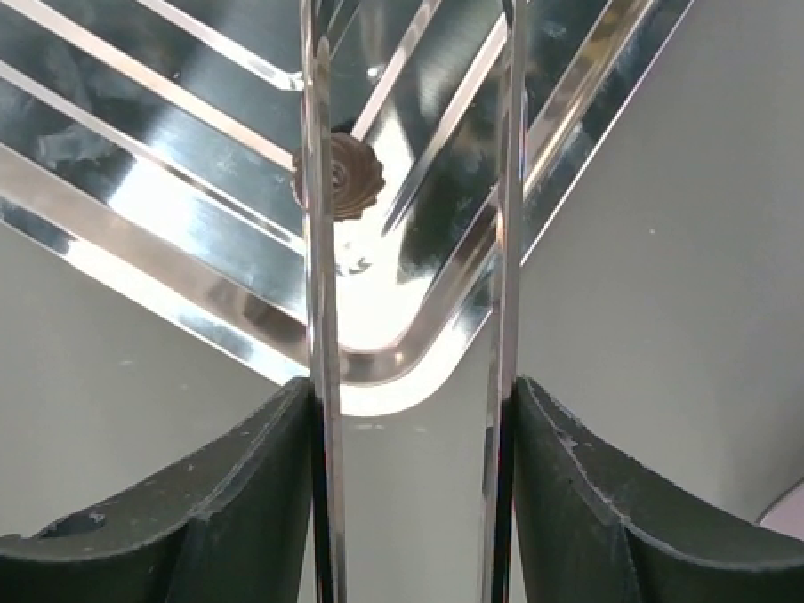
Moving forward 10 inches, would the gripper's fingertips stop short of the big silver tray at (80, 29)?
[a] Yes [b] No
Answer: b
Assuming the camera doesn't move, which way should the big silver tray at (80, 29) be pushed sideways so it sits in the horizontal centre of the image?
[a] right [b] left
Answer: a
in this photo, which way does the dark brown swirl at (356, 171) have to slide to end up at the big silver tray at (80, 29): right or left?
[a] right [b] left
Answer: b
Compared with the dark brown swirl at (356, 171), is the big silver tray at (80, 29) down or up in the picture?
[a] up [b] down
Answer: a
